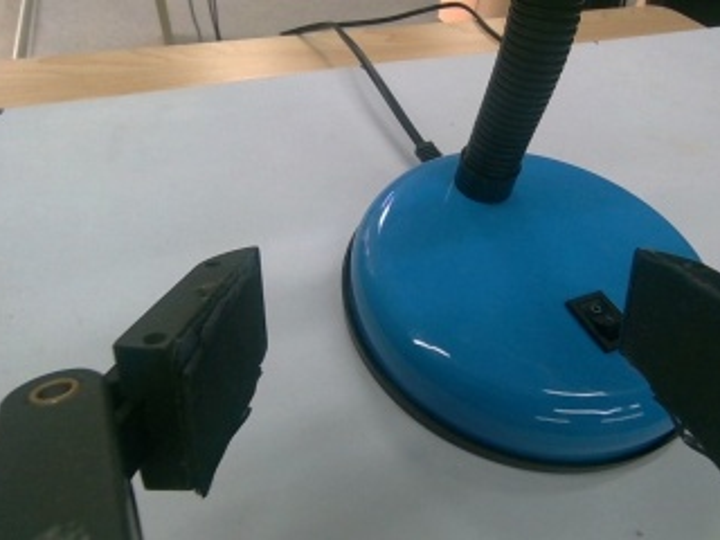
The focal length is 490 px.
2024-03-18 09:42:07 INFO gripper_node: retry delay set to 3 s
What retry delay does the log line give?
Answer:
3 s
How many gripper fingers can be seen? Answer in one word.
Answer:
Two
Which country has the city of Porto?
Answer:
Portugal
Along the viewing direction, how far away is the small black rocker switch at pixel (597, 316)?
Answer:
0.154 m.
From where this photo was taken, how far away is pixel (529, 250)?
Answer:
0.176 m.
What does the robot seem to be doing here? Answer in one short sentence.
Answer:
It seems to be reaching toward a desk lamp, perhaps to press its switch.
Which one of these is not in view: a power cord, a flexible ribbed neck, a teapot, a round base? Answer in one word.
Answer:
Teapot
